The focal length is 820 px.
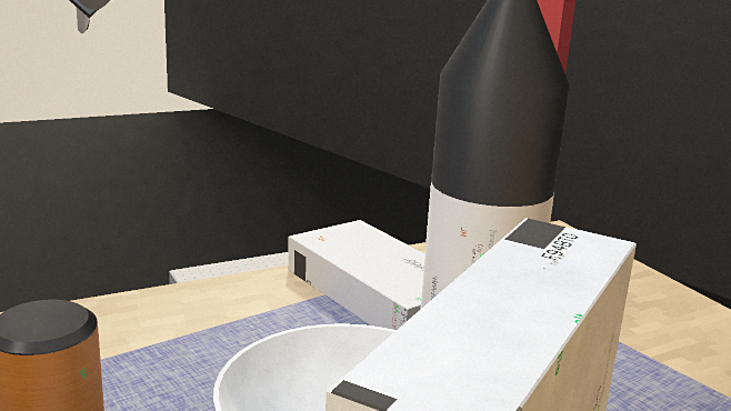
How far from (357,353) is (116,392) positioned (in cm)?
17.7

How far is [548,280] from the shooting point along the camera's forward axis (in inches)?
13.37

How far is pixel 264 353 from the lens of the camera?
55.6 centimetres

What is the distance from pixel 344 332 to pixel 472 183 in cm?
14.0

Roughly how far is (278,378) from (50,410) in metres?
0.18

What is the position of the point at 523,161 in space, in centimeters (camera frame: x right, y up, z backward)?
(10.4, 2.9, -53.8)

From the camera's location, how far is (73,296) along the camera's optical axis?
2.74 m

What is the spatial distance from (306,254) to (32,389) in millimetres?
387

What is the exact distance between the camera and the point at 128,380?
0.61 metres

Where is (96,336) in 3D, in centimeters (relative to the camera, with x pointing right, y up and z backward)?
(-13.7, -6.7, -42.0)

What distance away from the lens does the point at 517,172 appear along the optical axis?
0.54 m

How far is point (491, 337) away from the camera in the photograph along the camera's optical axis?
0.29 meters

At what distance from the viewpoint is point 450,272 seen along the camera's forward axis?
576mm

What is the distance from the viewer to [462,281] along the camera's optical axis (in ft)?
1.10

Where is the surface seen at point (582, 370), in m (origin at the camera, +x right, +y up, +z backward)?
(0.089, -0.067, -0.332)

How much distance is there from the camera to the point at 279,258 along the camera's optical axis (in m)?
2.15
